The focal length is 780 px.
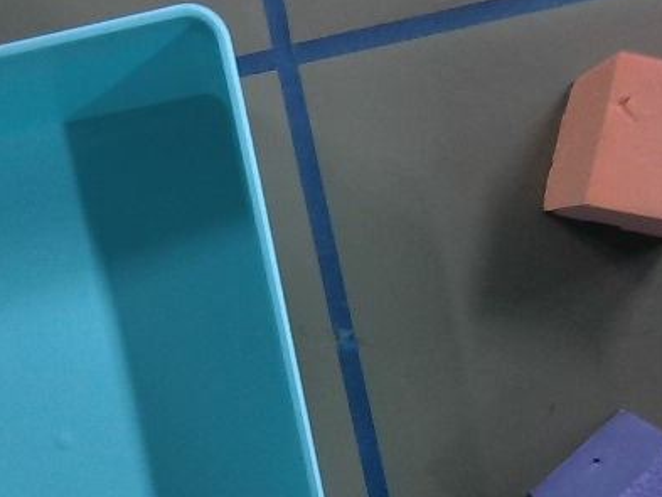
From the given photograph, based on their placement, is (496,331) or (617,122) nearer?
(617,122)

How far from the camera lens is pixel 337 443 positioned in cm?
37.4

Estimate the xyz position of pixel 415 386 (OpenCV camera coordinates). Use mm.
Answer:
(40, 66, 375)

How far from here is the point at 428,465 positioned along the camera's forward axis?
0.376m

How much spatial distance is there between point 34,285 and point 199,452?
11.3 cm

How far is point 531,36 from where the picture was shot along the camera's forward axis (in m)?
0.374

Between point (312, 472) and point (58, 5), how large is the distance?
24.7cm

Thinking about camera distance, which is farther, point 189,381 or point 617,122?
point 189,381

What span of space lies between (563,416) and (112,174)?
24.3cm

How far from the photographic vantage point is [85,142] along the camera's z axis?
366 millimetres

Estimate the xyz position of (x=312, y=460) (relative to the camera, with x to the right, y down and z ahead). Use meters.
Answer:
(-0.006, 0.074, 0.269)

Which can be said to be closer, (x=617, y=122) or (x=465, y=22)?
(x=617, y=122)

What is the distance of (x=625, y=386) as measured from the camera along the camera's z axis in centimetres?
37.9

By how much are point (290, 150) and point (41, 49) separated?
0.437ft

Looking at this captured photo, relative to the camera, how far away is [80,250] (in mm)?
367

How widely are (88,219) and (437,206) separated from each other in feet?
0.542

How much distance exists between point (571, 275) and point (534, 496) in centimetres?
10.6

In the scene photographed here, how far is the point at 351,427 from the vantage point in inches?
14.72

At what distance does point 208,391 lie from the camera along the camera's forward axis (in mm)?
371

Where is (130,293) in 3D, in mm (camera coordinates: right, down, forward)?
(-96, 22, 368)

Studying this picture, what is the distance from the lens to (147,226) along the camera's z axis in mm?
368
